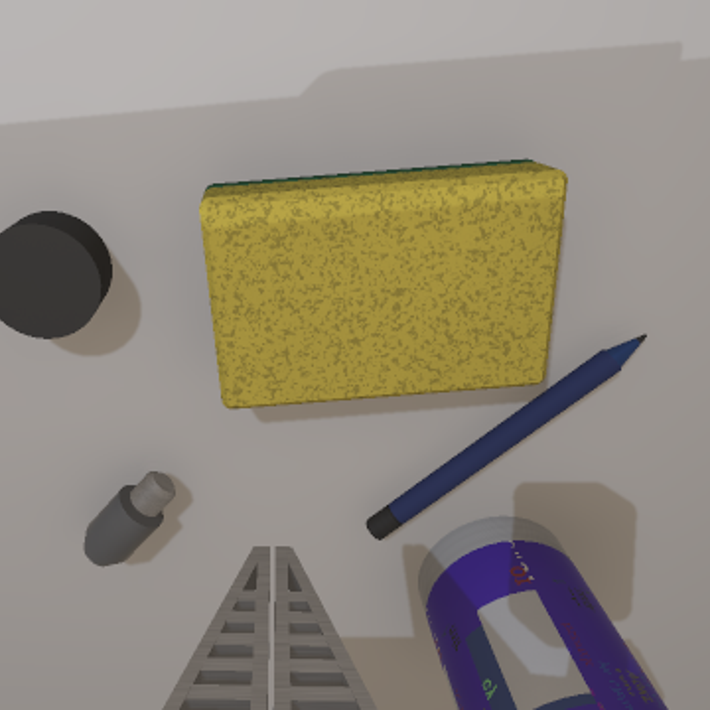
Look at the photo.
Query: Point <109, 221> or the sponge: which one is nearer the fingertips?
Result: the sponge
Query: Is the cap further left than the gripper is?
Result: yep
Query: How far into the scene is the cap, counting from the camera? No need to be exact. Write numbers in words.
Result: one hundred ninety-eight millimetres
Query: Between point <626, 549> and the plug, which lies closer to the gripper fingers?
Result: the plug
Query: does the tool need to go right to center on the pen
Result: yep
